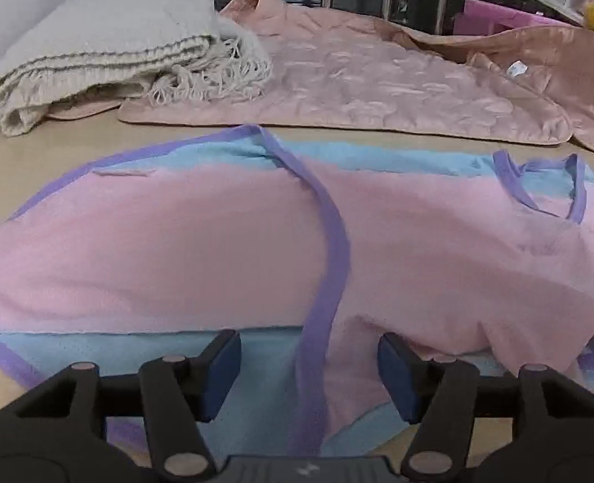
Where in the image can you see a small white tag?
(515,70)

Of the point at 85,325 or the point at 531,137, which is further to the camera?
the point at 531,137

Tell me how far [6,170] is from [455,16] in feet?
2.96

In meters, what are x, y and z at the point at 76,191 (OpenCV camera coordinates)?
(-0.158, -0.035, 0.270)

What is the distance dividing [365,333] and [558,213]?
0.651ft

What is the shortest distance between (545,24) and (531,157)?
41.6cm

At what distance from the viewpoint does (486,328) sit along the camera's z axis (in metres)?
0.17

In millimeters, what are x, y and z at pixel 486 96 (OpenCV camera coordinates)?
(250, -194, 494)

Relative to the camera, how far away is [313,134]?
36.0cm

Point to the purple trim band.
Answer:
(328,274)

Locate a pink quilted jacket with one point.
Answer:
(367,89)

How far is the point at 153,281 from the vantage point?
199 millimetres

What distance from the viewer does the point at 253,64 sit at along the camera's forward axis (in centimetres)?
42.3

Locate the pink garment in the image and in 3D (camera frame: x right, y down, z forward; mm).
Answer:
(221,246), at (-40, 3, 224)

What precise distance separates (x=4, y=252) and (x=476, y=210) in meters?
0.30

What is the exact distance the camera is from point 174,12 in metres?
0.42

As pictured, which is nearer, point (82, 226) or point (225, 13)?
point (82, 226)

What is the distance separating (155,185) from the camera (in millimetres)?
281

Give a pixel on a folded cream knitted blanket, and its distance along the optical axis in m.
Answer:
[115, 44], 0.375 m

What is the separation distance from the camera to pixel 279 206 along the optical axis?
10.14 inches

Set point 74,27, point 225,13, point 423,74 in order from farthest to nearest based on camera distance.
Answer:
1. point 225,13
2. point 423,74
3. point 74,27

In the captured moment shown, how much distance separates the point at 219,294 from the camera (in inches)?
7.65
